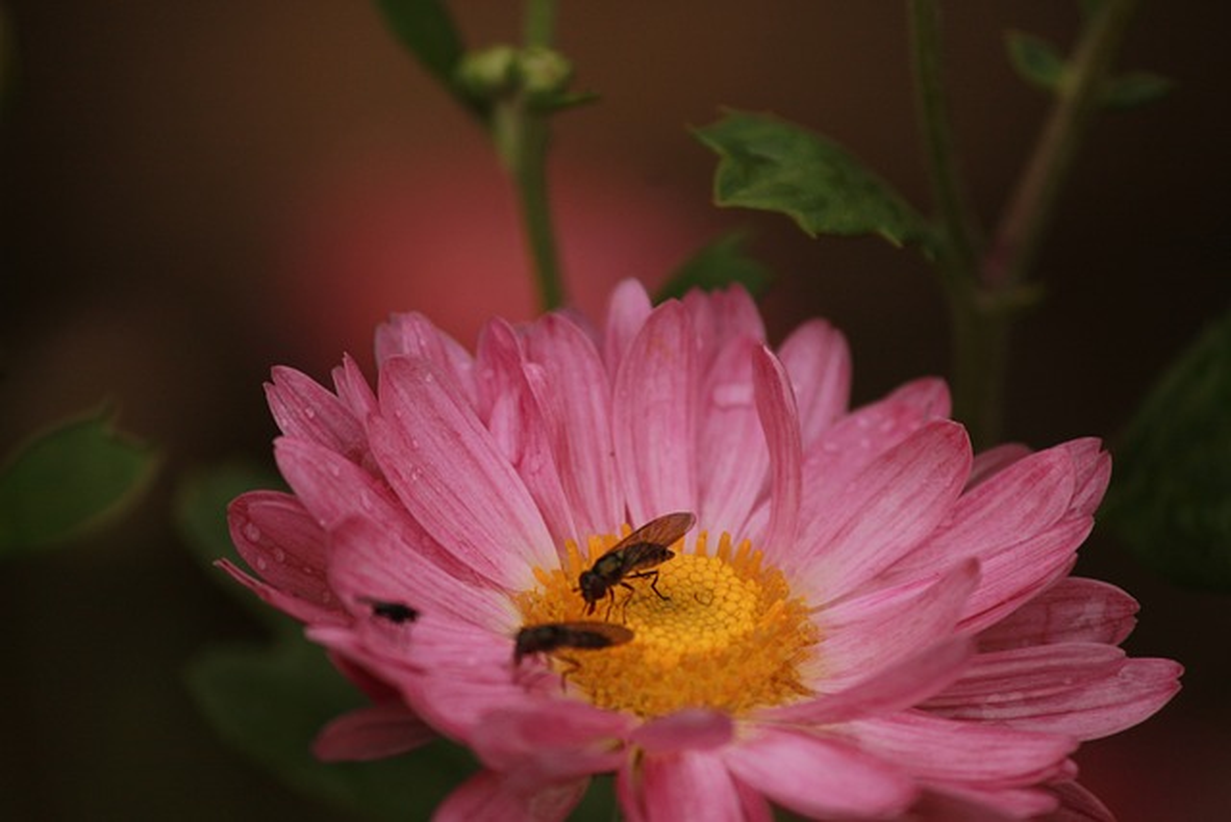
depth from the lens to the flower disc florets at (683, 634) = 18.3 centimeters
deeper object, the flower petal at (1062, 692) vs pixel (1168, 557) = Pixel (1168, 557)
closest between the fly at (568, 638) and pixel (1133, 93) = The fly at (568, 638)
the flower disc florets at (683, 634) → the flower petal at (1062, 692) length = 2.9 centimeters
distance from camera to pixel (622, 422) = 18.8 centimeters
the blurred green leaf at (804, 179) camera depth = 18.4 centimeters
